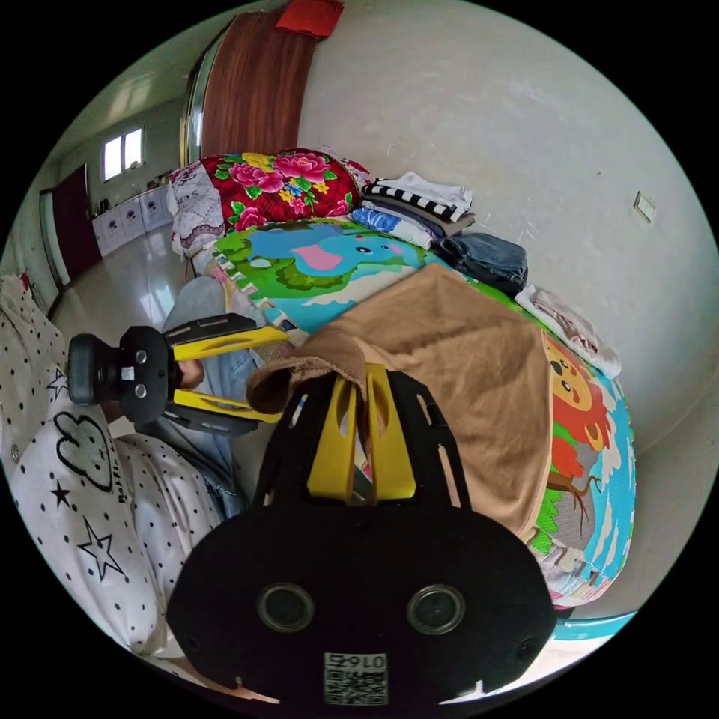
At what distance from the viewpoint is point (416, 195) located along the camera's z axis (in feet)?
2.669

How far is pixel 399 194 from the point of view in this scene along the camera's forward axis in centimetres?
83.4

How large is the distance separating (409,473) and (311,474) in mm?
32

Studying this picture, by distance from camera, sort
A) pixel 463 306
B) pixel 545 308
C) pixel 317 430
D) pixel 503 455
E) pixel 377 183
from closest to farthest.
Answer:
pixel 317 430, pixel 503 455, pixel 463 306, pixel 545 308, pixel 377 183

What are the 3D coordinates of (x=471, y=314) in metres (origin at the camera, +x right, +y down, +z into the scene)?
(0.307, -0.146, 0.537)

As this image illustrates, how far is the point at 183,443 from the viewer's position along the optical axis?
0.374m

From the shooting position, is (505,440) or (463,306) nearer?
(505,440)

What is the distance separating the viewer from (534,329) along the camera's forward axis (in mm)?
538

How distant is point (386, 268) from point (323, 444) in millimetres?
728

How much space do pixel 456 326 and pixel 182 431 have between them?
73.2cm

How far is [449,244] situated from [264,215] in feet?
2.877

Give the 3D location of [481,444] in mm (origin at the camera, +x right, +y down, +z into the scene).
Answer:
(200, 130, 305)

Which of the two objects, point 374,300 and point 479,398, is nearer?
point 479,398

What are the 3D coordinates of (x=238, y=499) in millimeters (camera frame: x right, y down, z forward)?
(-314, 336, 413)

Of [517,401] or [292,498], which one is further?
[517,401]

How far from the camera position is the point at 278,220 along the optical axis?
2.802 feet

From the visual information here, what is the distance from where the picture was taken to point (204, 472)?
1.203 ft

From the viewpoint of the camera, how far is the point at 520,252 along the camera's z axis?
0.826 meters

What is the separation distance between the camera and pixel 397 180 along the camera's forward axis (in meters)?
0.924

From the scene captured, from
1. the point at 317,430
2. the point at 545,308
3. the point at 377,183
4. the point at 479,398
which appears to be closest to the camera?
the point at 317,430

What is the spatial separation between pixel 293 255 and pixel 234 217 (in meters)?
0.415

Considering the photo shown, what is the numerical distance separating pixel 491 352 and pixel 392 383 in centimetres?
45.6

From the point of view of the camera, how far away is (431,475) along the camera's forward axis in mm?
62
